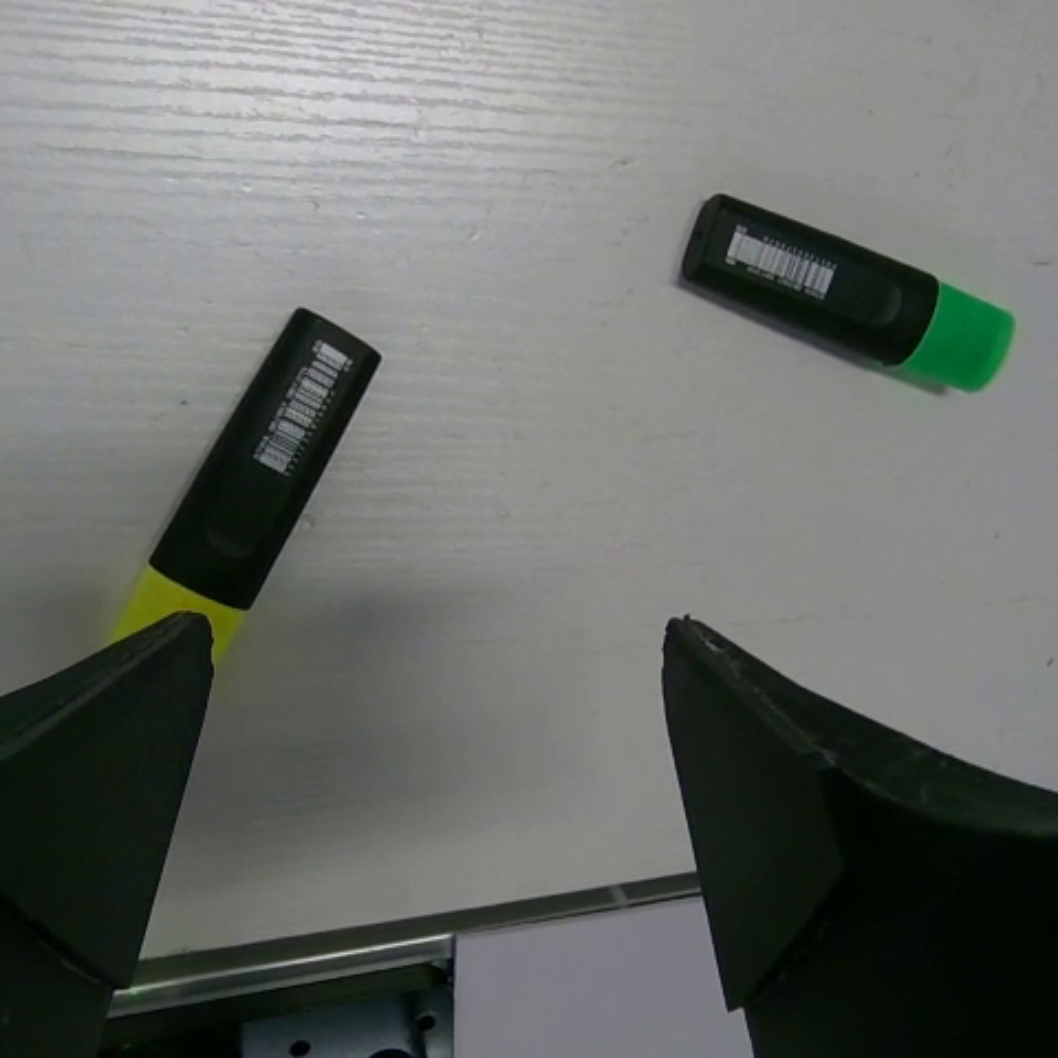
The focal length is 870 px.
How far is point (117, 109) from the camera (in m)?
0.19
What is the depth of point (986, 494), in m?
0.29
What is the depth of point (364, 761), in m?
0.25
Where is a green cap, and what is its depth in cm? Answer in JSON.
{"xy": [962, 351], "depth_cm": 25.1}
